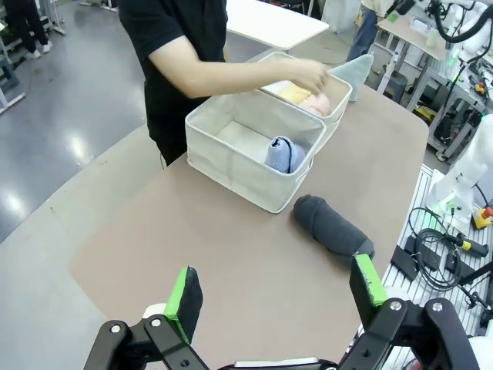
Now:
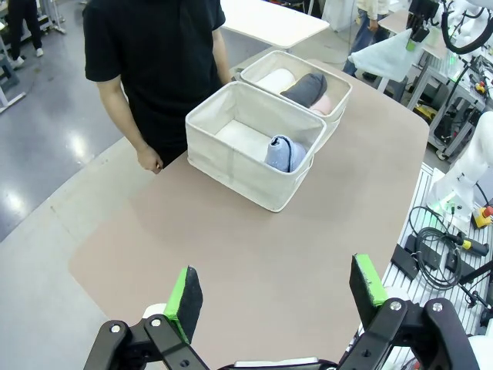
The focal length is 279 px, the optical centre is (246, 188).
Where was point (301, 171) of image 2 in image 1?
[301, 172]
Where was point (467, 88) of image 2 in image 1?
[466, 89]
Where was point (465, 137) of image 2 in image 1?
[465, 138]
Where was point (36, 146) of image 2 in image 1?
[36, 147]
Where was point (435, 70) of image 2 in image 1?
[435, 71]
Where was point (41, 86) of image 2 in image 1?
[41, 87]
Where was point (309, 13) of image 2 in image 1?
[308, 14]
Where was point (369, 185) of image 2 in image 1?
[369, 186]
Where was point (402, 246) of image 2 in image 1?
[402, 247]
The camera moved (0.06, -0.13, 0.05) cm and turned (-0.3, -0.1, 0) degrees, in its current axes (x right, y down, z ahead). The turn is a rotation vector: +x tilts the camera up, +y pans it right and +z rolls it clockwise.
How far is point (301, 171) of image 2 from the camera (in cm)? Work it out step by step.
In image 1: (301, 172)
Lens distortion: small
Corrected for the turn = (301, 172) rotated by (0.3, 0.1, 0) degrees = (302, 171)
Disparity in x = 302 - 301 = 1 px, too small to triangulate
Estimated depth ≈ 59.7 cm
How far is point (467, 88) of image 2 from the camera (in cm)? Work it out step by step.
In image 1: (466, 89)
Lens distortion: too large to triangulate
Estimated depth ≈ 166.7 cm
